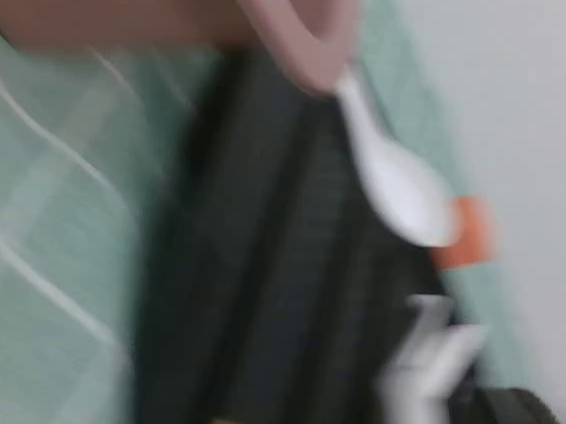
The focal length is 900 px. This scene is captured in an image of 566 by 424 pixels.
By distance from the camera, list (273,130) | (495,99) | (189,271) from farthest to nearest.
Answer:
(495,99) → (273,130) → (189,271)

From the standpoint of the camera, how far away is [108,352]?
0.864 feet

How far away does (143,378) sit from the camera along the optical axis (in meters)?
0.276

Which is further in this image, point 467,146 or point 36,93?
point 467,146

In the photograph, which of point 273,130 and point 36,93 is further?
point 273,130

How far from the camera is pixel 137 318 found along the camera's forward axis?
0.281 m

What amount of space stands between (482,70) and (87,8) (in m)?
0.544

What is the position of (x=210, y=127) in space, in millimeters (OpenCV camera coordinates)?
(-29, -34, 358)

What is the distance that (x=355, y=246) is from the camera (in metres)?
0.457

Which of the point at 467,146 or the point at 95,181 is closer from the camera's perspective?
the point at 95,181

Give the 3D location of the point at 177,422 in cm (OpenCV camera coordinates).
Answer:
(-3.4, 6.7, 28.5)

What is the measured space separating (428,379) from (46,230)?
252mm

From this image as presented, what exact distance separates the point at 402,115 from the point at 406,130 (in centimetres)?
1.1

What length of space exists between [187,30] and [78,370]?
0.099 m

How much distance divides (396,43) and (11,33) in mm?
456

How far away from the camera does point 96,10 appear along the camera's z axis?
22.8 cm

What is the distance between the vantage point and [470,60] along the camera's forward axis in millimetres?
725

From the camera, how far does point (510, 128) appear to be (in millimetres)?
750

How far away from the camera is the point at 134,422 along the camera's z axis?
0.877 ft

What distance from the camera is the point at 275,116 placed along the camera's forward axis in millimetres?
402

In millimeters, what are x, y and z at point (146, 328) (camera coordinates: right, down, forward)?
(-43, 37, 283)

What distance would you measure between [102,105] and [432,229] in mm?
283

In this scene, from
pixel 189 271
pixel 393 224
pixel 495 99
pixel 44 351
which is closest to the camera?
pixel 44 351
